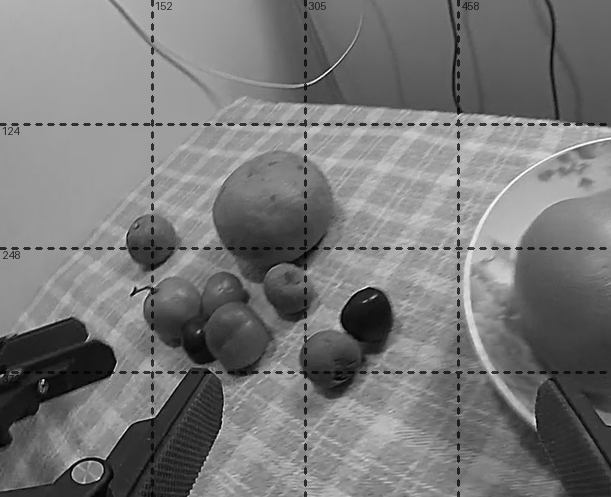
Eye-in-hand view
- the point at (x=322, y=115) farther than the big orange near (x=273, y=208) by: 15.1 cm.
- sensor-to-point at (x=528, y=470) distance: 14.7 cm.
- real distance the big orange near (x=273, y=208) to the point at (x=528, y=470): 18.1 cm.
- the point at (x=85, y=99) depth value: 40.4 cm.
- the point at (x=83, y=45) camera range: 38.6 cm.
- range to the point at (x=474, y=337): 16.1 cm.
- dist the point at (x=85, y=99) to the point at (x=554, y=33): 46.9 cm.
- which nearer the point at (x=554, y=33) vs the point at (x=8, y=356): The point at (x=8, y=356).
